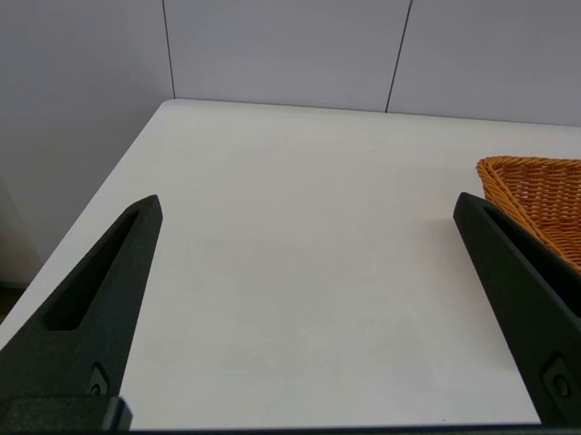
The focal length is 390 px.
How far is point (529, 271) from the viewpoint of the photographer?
0.089 meters

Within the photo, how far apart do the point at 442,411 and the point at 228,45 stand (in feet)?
2.092

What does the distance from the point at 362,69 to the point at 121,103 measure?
47.4 centimetres

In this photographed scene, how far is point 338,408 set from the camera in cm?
29.7

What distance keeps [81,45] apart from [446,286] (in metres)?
0.732

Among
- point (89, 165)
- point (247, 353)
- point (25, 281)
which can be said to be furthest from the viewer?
point (25, 281)

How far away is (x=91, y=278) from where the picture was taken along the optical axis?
3.43 inches

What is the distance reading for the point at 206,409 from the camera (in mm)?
286

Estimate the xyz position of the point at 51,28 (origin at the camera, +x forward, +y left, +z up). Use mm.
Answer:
(692, 429, 340)

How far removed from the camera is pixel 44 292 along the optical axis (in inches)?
13.75

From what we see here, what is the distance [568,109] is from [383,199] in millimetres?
510

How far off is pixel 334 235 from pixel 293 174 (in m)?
0.132

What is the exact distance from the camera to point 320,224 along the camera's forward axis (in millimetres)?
469

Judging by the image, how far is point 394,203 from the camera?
0.517 metres

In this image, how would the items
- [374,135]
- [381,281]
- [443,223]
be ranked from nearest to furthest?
1. [381,281]
2. [443,223]
3. [374,135]

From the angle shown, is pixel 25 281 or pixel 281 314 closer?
pixel 281 314

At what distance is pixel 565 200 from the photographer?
0.470 metres

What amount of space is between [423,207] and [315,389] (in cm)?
30.1

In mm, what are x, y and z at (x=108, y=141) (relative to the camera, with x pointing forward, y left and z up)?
(835, 394, 165)

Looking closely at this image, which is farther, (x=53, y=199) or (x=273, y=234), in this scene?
(x=53, y=199)

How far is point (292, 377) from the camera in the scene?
1.029ft

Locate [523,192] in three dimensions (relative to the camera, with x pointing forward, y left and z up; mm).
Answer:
(462, -275, 30)

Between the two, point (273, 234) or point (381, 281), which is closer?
point (381, 281)
